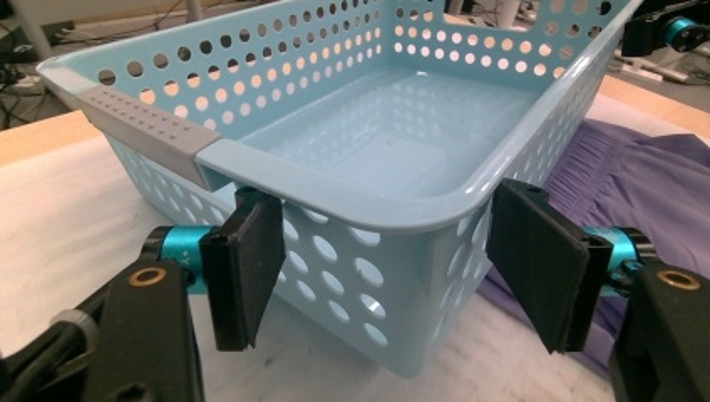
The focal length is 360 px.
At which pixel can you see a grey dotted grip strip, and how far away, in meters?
(143, 126), 0.116 meters

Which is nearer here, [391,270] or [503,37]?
[391,270]

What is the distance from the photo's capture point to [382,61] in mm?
383

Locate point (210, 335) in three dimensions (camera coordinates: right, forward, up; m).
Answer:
(-0.066, 0.165, -0.061)

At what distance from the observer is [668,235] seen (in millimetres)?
216

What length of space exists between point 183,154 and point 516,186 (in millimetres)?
89

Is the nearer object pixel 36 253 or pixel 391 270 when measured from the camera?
pixel 391 270

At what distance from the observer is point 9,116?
4.391 feet

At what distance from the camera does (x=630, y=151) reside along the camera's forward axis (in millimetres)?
259

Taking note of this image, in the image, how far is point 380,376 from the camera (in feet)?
0.528

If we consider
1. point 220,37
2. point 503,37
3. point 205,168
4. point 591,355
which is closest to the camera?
point 205,168

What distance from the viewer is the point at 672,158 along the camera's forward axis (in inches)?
10.07

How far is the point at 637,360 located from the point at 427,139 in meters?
0.228

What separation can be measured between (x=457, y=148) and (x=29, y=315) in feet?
0.868

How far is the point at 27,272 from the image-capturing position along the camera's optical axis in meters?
0.179

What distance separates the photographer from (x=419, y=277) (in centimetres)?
8.8

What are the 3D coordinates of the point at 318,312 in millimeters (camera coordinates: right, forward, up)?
(-15, 149, -46)
